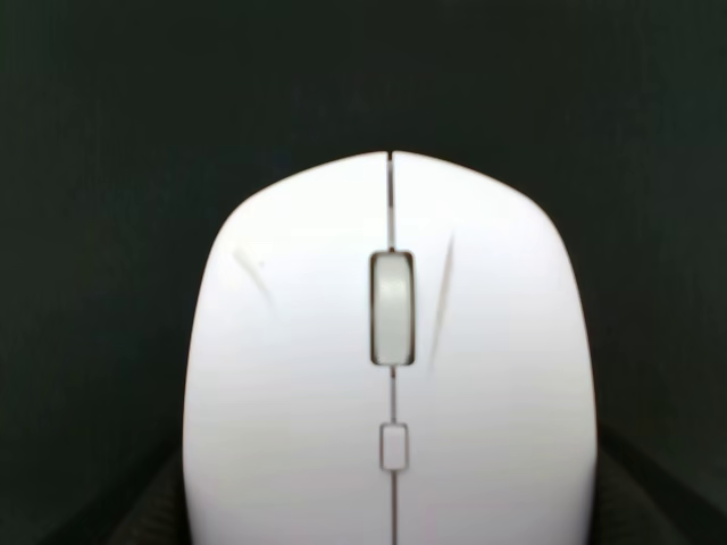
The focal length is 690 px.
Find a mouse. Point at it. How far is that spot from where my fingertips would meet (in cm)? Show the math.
Where the fingertips would meet: at (388, 444), depth ~ 12.4 cm
Mouse: at (390, 377), depth ~ 9.7 cm
Forward = object depth - fingertip depth = 9.7 - 12.4 = -2.7 cm
Right of the fingertips ~ -0.1 cm
Down from the fingertips ~ -1.6 cm
Distance = sqrt(forward**2 + right**2 + down**2) = sqrt((-2.7)**2 + (-0.1)**2 + (-1.6)**2) = 3.1 cm
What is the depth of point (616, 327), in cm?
12.4
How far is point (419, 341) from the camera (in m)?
0.10
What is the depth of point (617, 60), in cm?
11.5
